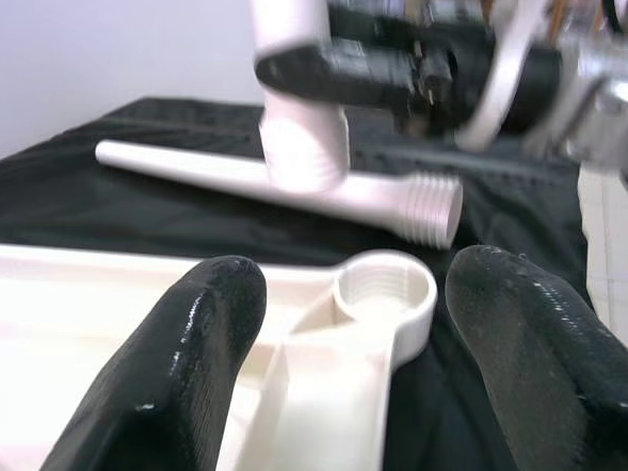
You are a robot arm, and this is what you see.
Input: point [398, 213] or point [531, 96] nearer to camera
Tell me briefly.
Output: Point [531, 96].
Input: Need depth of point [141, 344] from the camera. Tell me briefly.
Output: 6.3 centimetres from the camera.
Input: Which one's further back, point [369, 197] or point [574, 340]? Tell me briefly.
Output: Probably point [369, 197].
